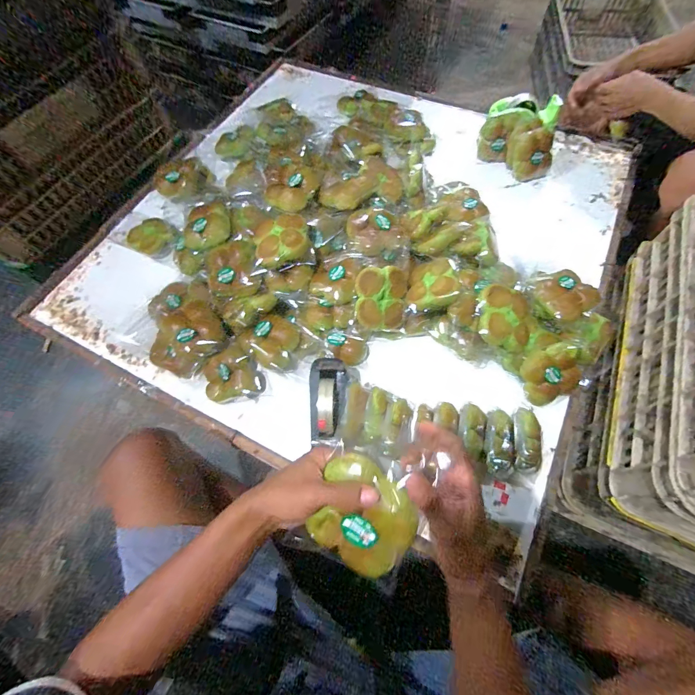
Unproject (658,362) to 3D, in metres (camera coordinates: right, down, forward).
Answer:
(0.519, 0.025, 0.555)

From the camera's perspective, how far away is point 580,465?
26.55 inches

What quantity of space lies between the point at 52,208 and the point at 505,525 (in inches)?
49.07

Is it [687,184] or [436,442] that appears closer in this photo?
[436,442]

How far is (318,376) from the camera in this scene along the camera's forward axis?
60.8 centimetres

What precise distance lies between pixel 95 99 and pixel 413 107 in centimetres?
88.4

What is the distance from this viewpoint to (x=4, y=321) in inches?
44.77

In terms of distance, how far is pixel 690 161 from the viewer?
69.5 centimetres

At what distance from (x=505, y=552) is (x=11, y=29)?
1.33m

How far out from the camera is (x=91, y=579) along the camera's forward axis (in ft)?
2.69

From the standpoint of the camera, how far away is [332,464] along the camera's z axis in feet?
1.15

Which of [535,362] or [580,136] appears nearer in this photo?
[535,362]

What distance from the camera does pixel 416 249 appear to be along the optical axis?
719mm

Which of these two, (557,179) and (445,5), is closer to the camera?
(557,179)

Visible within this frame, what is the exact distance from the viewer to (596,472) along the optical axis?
60.3 cm

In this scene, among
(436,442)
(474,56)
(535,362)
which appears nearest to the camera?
(436,442)

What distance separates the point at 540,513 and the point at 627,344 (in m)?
0.37

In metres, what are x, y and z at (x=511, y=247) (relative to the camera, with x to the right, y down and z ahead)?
(0.422, -0.258, 0.855)

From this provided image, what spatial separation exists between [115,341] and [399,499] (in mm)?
763

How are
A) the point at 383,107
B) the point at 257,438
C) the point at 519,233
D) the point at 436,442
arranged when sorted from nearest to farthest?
the point at 436,442
the point at 257,438
the point at 519,233
the point at 383,107

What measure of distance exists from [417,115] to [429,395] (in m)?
0.82

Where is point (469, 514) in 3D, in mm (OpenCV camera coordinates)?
(115, 158, 313)

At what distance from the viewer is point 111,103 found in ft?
2.71
